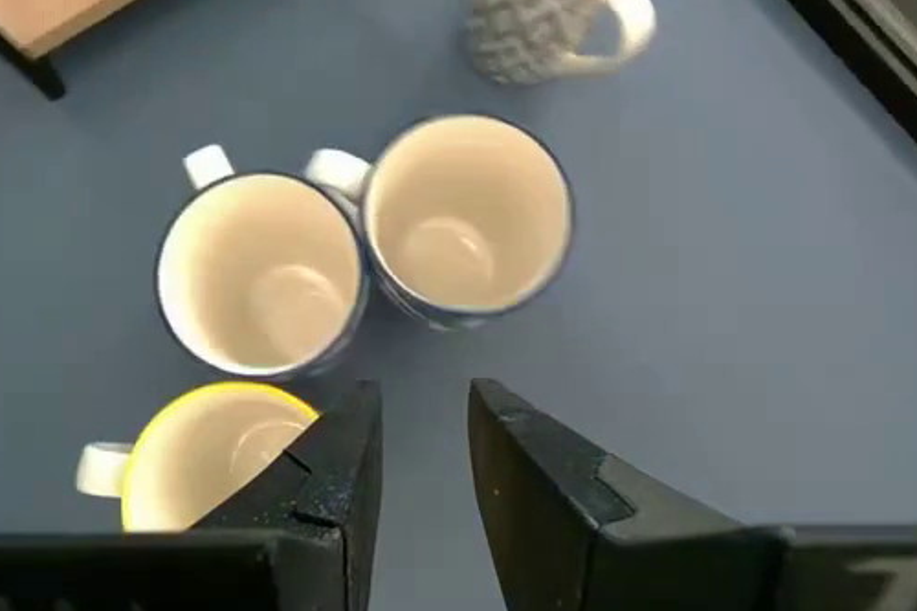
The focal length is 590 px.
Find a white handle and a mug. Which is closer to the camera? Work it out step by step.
White handle: at (105, 455), depth ≈ 24.3 cm
Mug: at (215, 437), depth ≈ 28.2 cm
Depths: 24.3 < 28.2
Closer: white handle
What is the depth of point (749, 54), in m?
0.378
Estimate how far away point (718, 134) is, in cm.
36.8
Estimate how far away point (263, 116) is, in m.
0.377
